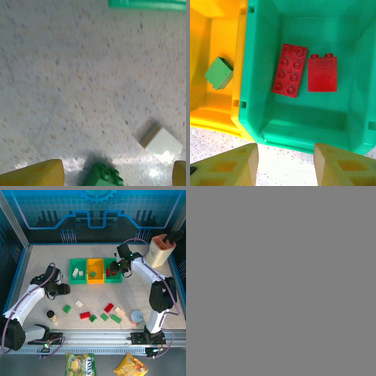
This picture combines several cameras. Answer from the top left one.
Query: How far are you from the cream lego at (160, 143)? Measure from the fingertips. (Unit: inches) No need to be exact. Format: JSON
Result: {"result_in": 5}
